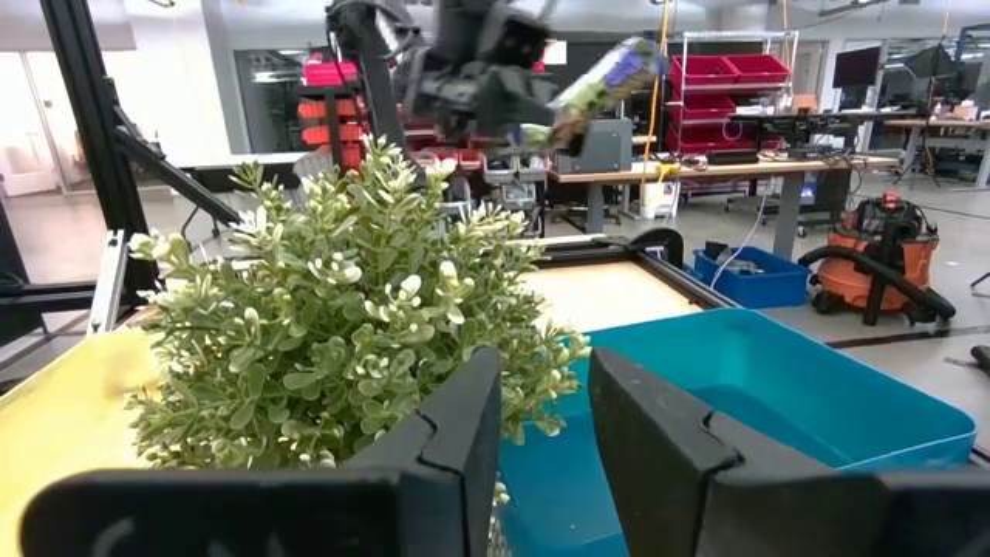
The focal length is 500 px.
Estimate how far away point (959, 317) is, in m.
2.24
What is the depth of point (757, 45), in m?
3.82
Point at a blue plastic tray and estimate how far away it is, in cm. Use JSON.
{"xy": [792, 387], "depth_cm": 37.8}
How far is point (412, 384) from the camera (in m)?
0.16
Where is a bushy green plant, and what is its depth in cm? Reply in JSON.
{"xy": [317, 331], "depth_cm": 16.9}
